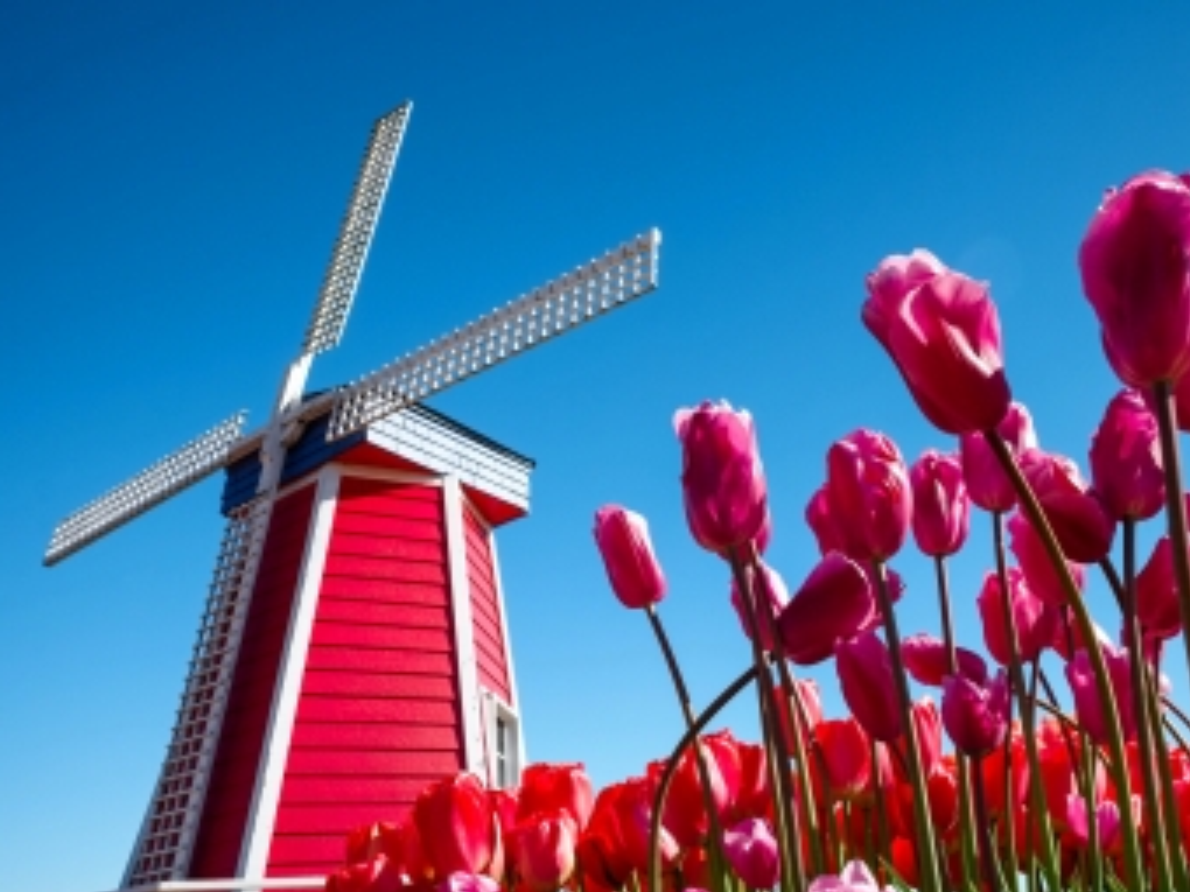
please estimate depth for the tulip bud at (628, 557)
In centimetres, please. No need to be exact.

101 centimetres

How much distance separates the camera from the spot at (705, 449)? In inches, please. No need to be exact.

38 inches

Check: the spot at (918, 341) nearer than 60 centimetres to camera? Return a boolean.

false

